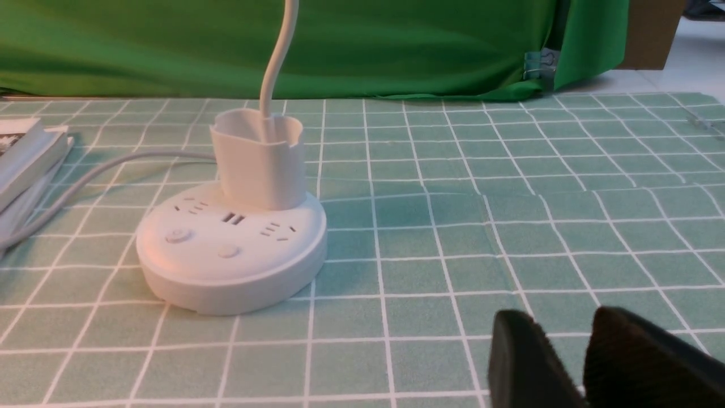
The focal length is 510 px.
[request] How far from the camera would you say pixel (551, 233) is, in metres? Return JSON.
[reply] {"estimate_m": 0.405}
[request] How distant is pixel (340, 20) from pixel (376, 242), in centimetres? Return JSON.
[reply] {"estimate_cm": 31.4}
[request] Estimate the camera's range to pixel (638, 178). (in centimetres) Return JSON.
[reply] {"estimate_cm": 47.5}
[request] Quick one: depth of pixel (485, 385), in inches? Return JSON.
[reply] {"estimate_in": 11.4}
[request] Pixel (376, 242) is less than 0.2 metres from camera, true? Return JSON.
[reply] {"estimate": false}
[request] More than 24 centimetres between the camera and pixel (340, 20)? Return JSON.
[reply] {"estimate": true}
